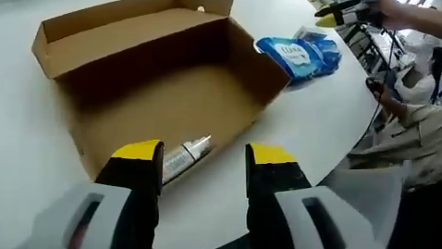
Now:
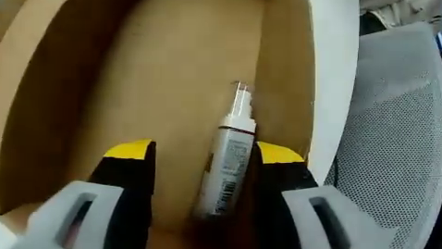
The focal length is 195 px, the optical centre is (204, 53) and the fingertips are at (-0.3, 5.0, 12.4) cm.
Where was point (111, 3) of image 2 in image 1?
[170, 55]
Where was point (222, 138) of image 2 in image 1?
[179, 152]
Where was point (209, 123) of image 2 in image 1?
[178, 145]
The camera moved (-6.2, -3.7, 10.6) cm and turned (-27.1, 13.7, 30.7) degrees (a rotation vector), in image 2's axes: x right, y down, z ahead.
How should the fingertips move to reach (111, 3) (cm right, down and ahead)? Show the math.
Same point in image 1: (170, 55)
Lens distortion: too large to triangulate
Estimated depth ≈ 14.4 cm
Right of the camera ≈ -7.7 cm
Down from the camera ≈ -4.1 cm
From the fingertips = (right, down, depth) − fingertips = (-7.7, -4.1, 14.4) − (-0.3, 5.0, 12.4) = (-7.4, -9.1, 2.0) cm
Between the fingers? no
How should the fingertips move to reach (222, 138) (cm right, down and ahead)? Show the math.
Same point in image 1: (179, 152)
Lens distortion: too large to triangulate
Estimated depth ≈ 13.5 cm
Right of the camera ≈ 1.3 cm
Down from the camera ≈ 6.3 cm
From the fingertips = (right, down, depth) − fingertips = (1.3, 6.3, 13.5) − (-0.3, 5.0, 12.4) = (1.6, 1.3, 1.1) cm
Between the fingers? maybe
